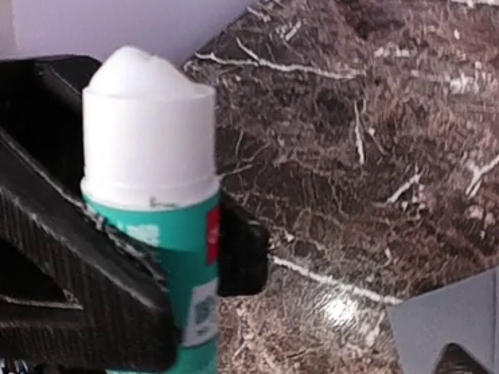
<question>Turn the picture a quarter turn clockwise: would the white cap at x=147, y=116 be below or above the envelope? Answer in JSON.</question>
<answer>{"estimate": "above"}</answer>
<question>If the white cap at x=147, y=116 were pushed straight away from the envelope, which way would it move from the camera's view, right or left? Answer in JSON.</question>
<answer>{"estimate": "left"}</answer>
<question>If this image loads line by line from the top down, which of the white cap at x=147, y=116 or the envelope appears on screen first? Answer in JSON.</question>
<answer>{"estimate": "the white cap"}</answer>
